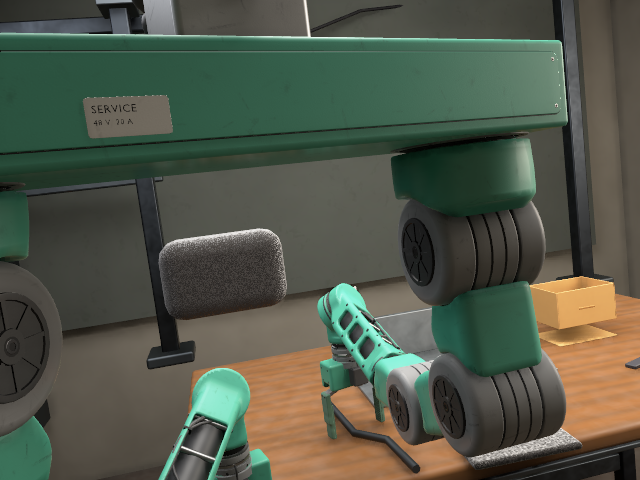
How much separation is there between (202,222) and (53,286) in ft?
2.327

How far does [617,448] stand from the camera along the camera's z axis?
0.971 meters

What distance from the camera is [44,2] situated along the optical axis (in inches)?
89.27

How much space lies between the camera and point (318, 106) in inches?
15.07

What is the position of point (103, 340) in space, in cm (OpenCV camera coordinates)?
(-101.5, 47.1, 248.3)

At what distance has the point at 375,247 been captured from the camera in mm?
2647

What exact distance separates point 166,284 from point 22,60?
1.423 metres

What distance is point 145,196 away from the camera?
1.807 m

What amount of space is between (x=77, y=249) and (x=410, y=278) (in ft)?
7.025

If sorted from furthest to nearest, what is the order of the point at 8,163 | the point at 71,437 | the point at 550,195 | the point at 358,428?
the point at 550,195 > the point at 71,437 > the point at 358,428 > the point at 8,163

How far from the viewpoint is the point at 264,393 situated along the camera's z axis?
1358 mm

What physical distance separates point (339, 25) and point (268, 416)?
1954 millimetres

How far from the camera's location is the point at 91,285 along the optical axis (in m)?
2.388

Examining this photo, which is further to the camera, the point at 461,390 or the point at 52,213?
the point at 52,213

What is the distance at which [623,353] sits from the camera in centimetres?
132.8

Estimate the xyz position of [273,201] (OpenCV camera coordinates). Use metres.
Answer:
(-0.222, -0.184, 2.527)

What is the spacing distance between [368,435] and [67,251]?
1.827 meters

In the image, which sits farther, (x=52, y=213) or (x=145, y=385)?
(x=145, y=385)

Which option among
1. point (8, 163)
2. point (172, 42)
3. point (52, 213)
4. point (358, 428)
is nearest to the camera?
point (8, 163)

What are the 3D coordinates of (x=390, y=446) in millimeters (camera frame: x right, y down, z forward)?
(132, 386, 990)

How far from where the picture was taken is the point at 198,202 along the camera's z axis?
2457 mm

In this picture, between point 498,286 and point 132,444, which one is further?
point 132,444

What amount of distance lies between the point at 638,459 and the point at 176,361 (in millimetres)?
1870
